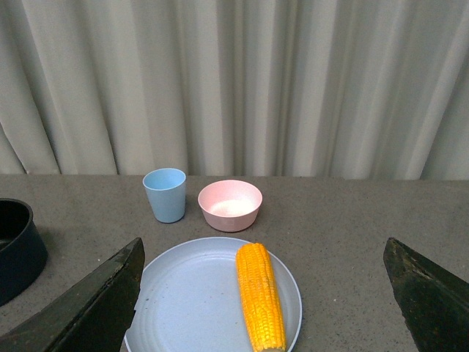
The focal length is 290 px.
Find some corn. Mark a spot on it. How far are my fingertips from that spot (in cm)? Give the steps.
Where the fingertips would meet: at (257, 245), depth ~ 10.0 cm
Corn: at (256, 279), depth ~ 36.7 cm
Ahead = object depth - fingertip depth = 36.7 - 10.0 = 26.7 cm
Right of the fingertips ~ 2.0 cm
Down from the fingertips ~ 10.2 cm
Straight-line distance = sqrt(ahead**2 + right**2 + down**2) = sqrt(26.7**2 + 2.0**2 + 10.2**2) = 28.7 cm
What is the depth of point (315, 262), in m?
0.458
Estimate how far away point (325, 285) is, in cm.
42.0
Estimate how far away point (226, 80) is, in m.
0.608
